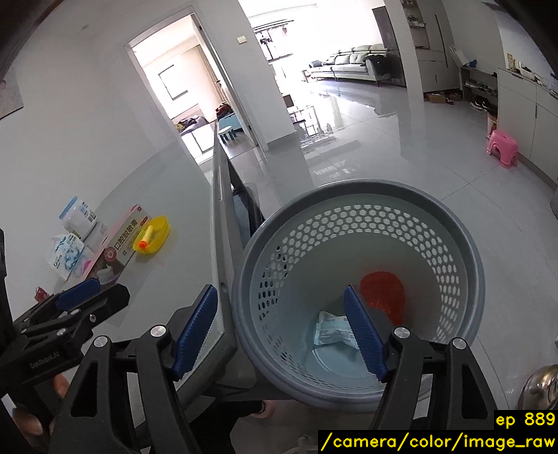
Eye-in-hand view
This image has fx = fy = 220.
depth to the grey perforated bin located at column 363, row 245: 330 millimetres.
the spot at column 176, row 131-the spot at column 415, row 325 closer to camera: The spot at column 415, row 325.
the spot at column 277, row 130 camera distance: 2227 millimetres.
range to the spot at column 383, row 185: 249 millimetres.
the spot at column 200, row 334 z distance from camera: 86 millimetres.
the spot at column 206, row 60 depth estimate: 4065 millimetres.
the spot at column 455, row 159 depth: 1233 millimetres.
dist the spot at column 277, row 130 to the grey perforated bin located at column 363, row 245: 2279 millimetres.
